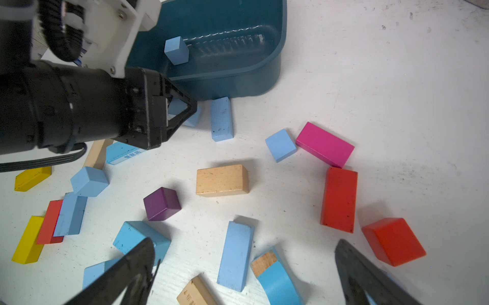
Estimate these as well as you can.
fingertip centering move for the notched arch	Right by 3.2 cm, then down by 9.9 cm.
gripper translation to the short brick at x=221, y=118	Left by 3.7 cm, then up by 1.5 cm, then forward by 18.4 cm.
the red brick at x=50, y=221 or the larger red blocks closer to end-of-arm tool	The larger red blocks.
forward reach from fingertips to the wood brick at x=221, y=181	10.7 cm.
the purple cube at x=161, y=203 along-axis offset from fingertips	10.1 cm.
fingertips to the long brick at x=235, y=256	11.2 cm.
